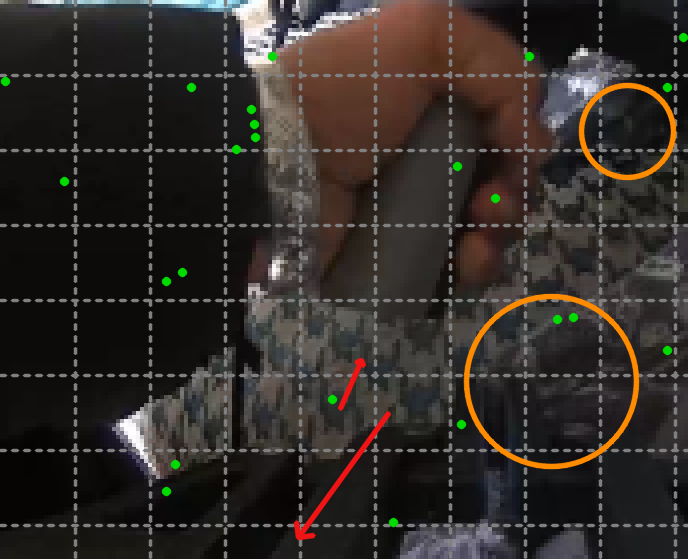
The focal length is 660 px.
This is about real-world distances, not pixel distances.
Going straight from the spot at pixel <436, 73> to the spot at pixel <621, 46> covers 9.7 centimetres.
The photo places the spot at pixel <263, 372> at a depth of 27.5 centimetres.
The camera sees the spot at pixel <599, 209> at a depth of 26.9 centimetres.
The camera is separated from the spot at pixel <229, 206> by 14.4 centimetres.
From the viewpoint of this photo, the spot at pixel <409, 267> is 17.4 centimetres away.
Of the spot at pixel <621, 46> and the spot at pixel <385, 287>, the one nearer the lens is the spot at pixel <385, 287>.
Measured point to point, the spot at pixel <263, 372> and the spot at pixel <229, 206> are 14.2 centimetres apart.
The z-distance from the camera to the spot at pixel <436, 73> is 16.8 centimetres.
